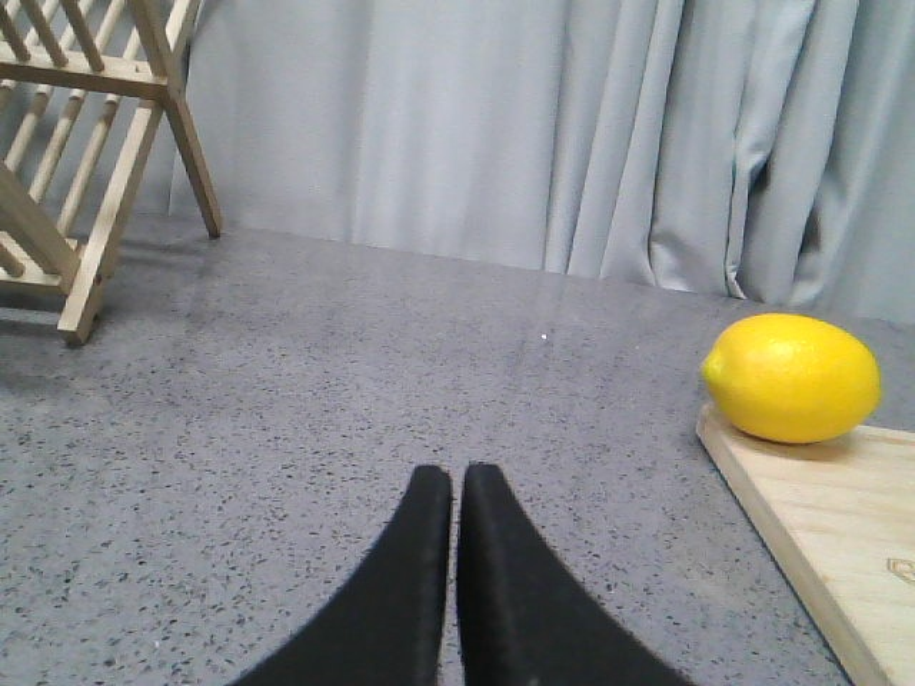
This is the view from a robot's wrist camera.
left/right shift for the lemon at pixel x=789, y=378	159 millimeters to the right
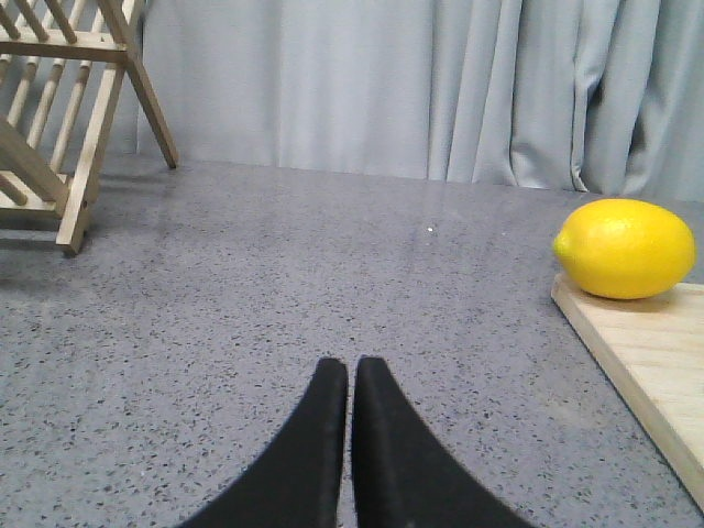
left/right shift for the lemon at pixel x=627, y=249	168 millimeters to the right
